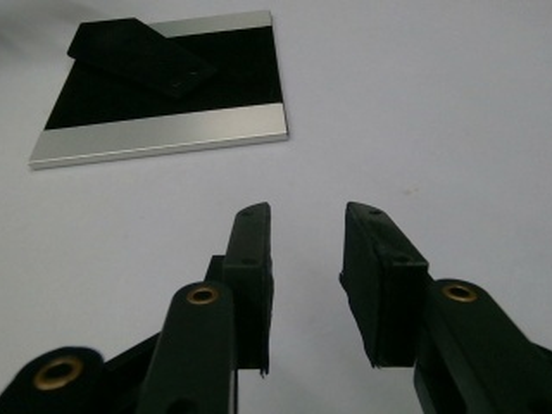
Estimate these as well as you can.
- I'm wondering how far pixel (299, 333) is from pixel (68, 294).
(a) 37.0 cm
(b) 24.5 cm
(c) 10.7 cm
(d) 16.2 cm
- c
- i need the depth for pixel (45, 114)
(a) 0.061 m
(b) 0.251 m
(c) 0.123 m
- b
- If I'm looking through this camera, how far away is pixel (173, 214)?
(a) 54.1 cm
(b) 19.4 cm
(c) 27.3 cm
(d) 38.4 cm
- b
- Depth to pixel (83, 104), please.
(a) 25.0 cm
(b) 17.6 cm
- a
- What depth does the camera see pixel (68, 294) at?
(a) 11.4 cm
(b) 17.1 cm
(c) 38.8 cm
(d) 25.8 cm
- b
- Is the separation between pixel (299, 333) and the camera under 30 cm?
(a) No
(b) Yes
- b
